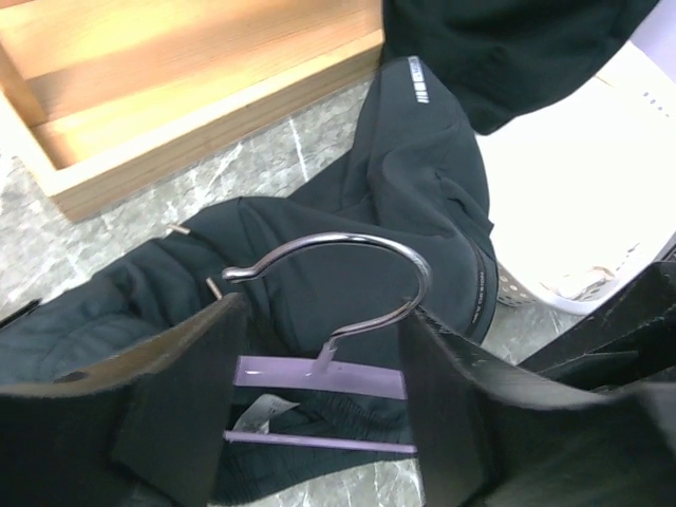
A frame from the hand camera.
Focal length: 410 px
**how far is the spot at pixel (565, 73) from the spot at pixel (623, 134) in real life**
147 millimeters

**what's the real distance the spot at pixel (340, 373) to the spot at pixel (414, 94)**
269 millimeters

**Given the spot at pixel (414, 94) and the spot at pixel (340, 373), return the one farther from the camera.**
the spot at pixel (414, 94)

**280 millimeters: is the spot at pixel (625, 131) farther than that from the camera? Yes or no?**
yes

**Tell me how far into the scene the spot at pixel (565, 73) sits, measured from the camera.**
364 millimeters

